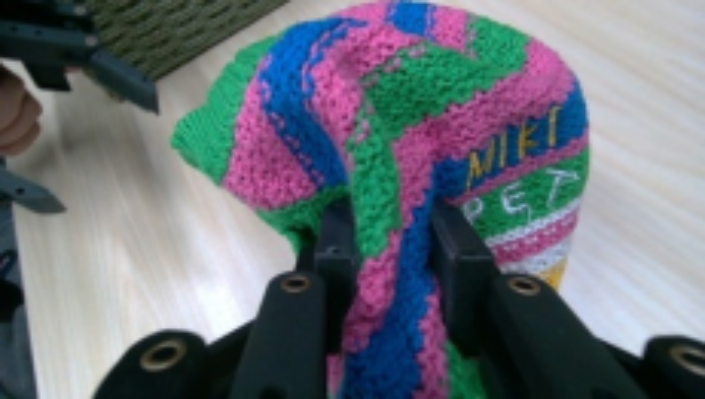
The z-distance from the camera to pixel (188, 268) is 22.8 cm.
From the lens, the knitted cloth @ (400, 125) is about 8.8 cm away.
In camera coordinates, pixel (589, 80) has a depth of 22.3 cm.
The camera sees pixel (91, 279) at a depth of 23.9 cm.
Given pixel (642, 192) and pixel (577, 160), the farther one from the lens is pixel (642, 192).
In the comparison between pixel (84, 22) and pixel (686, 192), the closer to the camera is pixel (686, 192).
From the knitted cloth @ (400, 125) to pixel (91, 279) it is 24.9 cm.
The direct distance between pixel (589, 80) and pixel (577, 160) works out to 16.3 cm.
